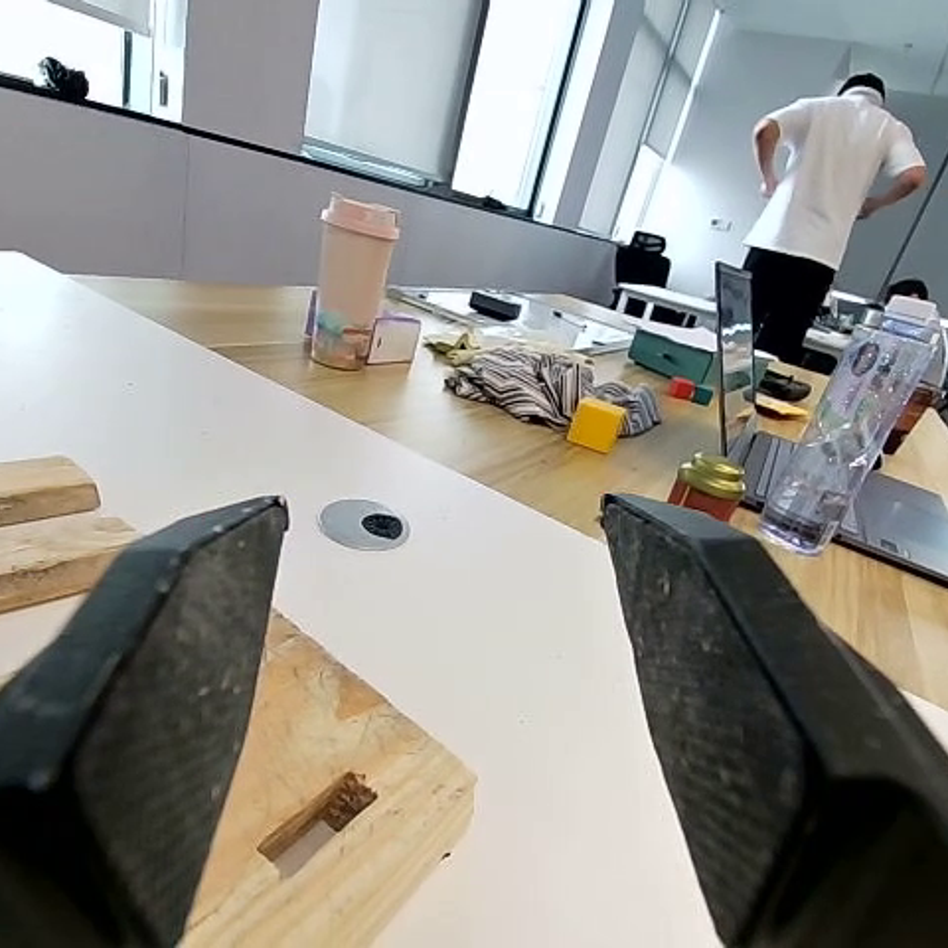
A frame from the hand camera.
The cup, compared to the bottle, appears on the left side in the image.
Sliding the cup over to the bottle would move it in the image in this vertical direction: down.
